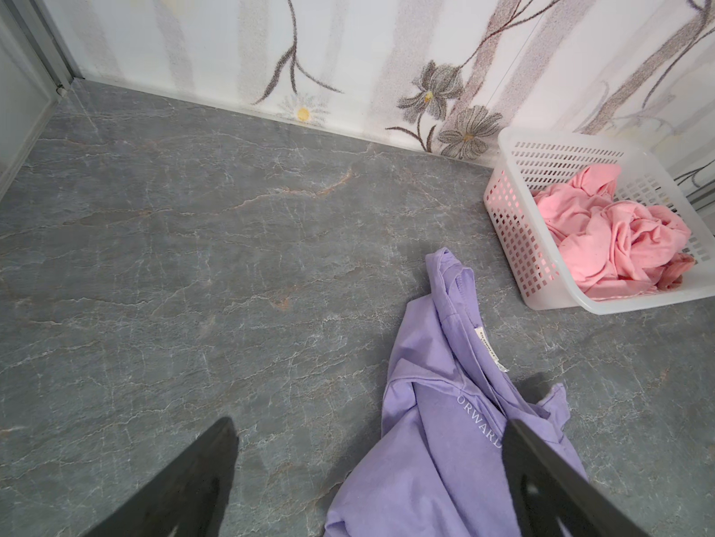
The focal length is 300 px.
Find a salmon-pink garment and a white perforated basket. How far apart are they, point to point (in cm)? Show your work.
Salmon-pink garment: pixel (612, 237), depth ≈ 42.8 cm
White perforated basket: pixel (514, 223), depth ≈ 42.9 cm
Offset in the image plane ≈ 14.2 cm
Depth offset = 42.9 − 42.8 = 0.1 cm
Straight-line distance = √(offset in the image plane² + depth offset²) = √(14.2² + 0.1²) = 14.2 cm
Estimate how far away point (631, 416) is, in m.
0.410
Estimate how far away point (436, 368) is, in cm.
31.2
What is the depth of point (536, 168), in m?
0.506
